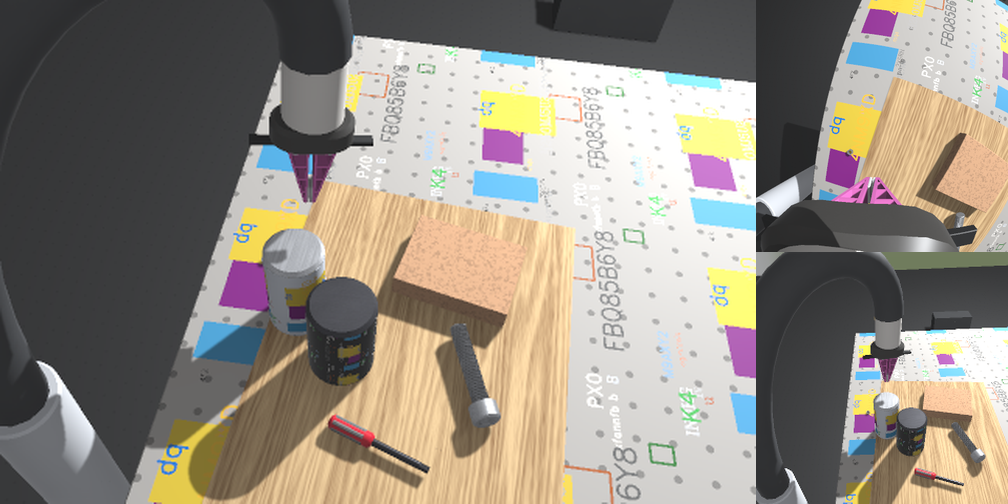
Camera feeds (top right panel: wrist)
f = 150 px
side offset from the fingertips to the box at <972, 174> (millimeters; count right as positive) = +168
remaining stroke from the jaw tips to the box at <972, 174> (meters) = 0.085
